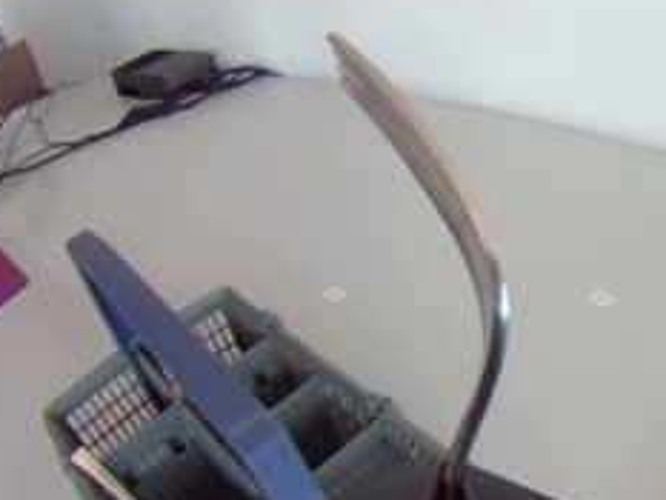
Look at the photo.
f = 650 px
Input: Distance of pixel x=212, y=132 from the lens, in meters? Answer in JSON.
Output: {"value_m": 0.989}
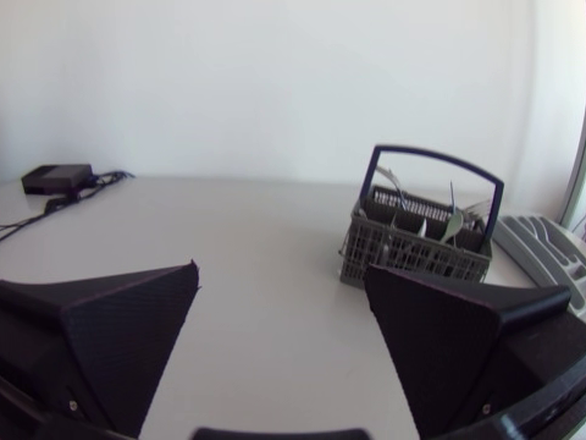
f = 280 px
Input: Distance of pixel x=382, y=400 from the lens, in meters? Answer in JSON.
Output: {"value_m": 0.255}
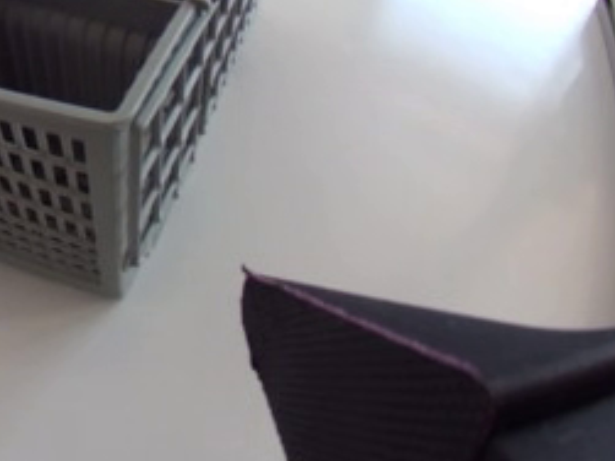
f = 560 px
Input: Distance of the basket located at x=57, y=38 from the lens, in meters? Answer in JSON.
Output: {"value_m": 0.160}
